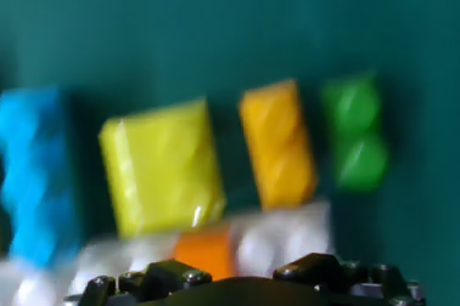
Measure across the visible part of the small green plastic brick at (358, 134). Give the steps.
Real size ~ 2.8 cm
Edge pixels: (332, 139), (377, 132)
Apparent size = sqrt((377 - 332)**2 + (139 - 132)**2) = 46 px
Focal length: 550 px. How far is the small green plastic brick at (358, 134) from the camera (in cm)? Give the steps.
Depth = focal length * real size / apparent size = 550 * 2.8 / 46 = 33.5 cm
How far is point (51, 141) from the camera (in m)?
0.312
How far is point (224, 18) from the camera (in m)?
0.352
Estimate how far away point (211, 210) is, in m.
0.311
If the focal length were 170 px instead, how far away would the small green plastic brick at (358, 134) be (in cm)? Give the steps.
Depth = focal length * real size / apparent size = 170 * 2.8 / 46 = 10.3 cm
